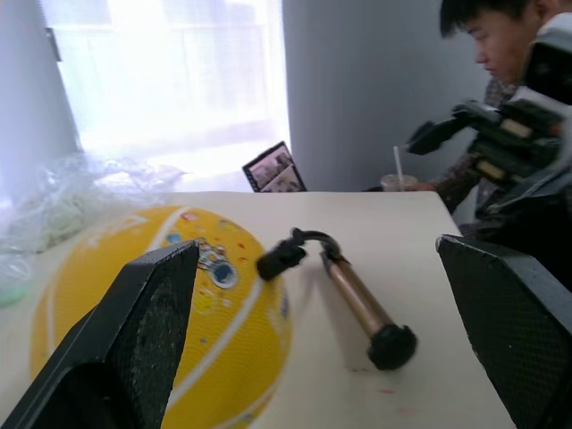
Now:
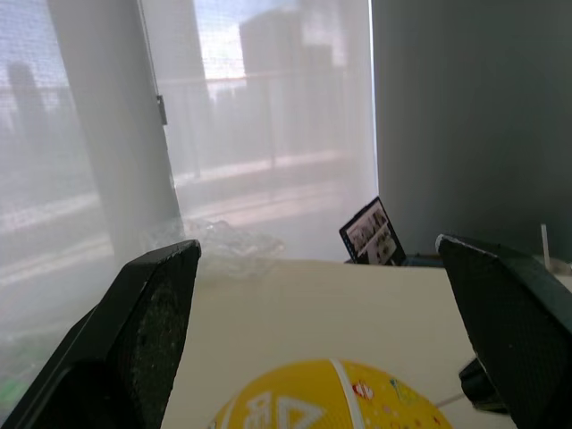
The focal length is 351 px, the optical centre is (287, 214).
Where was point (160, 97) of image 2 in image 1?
[50, 30]
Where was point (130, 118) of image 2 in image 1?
[13, 49]
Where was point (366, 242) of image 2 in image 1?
[270, 180]
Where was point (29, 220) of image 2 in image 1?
out of view
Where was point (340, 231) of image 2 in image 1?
[244, 168]
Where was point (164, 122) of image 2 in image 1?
[58, 59]
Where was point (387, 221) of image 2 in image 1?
[292, 163]
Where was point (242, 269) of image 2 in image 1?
[146, 198]
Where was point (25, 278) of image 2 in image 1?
out of view
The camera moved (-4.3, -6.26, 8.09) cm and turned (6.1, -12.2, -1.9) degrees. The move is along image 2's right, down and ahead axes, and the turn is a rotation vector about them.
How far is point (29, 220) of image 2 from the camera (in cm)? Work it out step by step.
In image 1: out of view, so can't triangulate
Depth by eye: about 58.4 cm
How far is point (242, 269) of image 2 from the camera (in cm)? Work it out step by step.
In image 1: (146, 198)
Lens distortion: small
With the camera's turn undone = (146, 198) rotated by (-6.1, 12.2, 1.9) degrees = (227, 232)
Disparity in y = 232 - 269 = -37 px
Pixels from centre = 232 - 214 = 18 px
Depth = (focal length * move down - pixels from centre * move ahead) / disparity = (351 * (-6.26) - 18 * 8.09) / (-37) = (-2197.26 - 145.62) / (-37) = -2342.88 / (-37) = 63.3 cm
